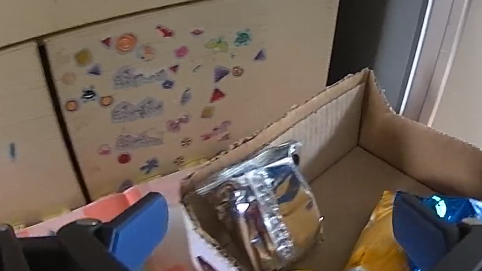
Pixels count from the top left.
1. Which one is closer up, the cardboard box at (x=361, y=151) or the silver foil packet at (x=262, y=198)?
silver foil packet
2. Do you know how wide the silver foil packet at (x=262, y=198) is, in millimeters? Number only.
58
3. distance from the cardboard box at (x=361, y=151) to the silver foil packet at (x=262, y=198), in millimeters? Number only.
158
